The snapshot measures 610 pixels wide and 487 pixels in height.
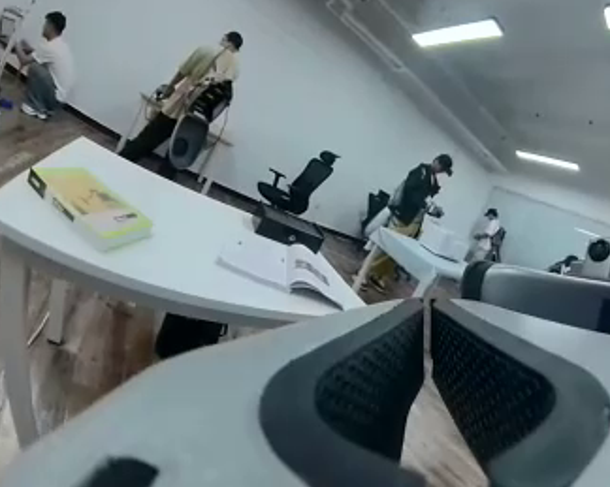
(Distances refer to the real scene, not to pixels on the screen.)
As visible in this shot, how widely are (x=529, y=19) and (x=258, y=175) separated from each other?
4065 millimetres

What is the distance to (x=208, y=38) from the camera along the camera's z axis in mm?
3047

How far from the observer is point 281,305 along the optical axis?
2.286 feet

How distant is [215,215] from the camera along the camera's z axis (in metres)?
0.99

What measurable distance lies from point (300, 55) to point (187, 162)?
2.29 meters

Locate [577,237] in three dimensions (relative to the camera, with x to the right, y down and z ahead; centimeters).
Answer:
(444.2, 22.4, 342.2)

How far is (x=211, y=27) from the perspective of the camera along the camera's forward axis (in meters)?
2.99

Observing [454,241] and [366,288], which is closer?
[454,241]

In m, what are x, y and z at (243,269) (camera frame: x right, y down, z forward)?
(-0.145, 0.064, 0.735)

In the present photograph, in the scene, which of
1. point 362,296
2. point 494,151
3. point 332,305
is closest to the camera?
point 332,305

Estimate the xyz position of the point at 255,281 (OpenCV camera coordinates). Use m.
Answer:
(-0.120, 0.091, 0.744)

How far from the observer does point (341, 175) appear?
443.5cm

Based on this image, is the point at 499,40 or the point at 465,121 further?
the point at 465,121

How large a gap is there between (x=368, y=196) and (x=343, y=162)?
766 mm

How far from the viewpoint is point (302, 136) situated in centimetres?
397.9

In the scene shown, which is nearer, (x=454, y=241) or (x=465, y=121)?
(x=454, y=241)

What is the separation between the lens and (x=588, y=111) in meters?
2.45

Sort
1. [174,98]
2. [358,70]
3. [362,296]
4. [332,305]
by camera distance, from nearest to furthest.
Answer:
1. [332,305]
2. [174,98]
3. [362,296]
4. [358,70]

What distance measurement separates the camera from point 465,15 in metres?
2.43

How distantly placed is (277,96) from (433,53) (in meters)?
2.18

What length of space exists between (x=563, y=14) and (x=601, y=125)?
2326 mm

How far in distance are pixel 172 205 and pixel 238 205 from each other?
3021 millimetres

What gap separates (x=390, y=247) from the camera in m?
2.53
